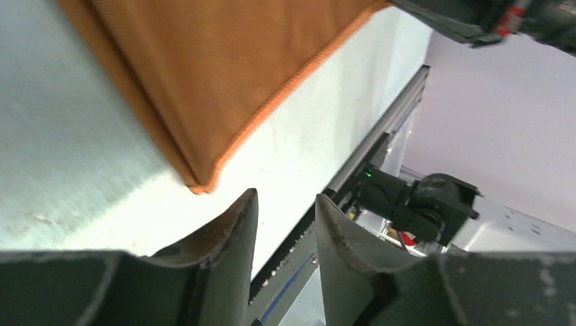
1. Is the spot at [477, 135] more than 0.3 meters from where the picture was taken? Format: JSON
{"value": true}
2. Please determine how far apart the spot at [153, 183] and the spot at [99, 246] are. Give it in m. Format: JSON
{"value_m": 0.036}
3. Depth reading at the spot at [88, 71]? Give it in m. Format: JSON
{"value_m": 0.100}
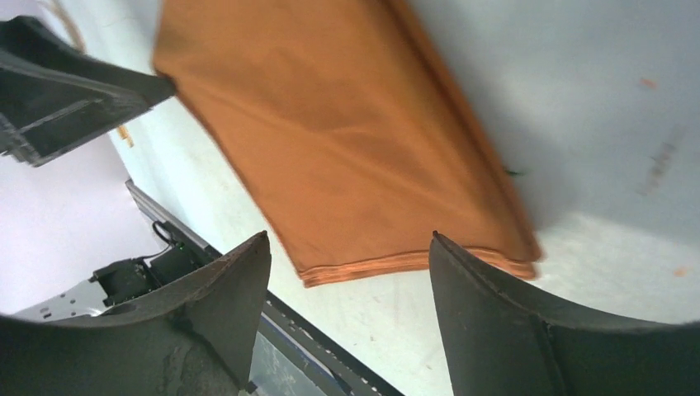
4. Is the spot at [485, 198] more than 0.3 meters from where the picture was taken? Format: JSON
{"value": false}
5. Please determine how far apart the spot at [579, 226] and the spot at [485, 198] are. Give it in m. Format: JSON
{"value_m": 0.036}
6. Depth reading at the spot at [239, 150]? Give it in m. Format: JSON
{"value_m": 0.309}
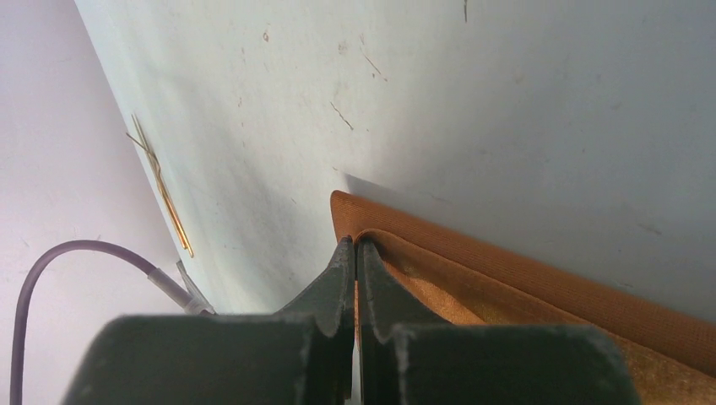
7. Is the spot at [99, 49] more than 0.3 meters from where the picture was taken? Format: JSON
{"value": true}
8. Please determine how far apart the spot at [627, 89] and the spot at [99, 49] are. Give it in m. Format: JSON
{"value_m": 0.630}
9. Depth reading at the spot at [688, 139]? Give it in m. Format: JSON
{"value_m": 0.068}
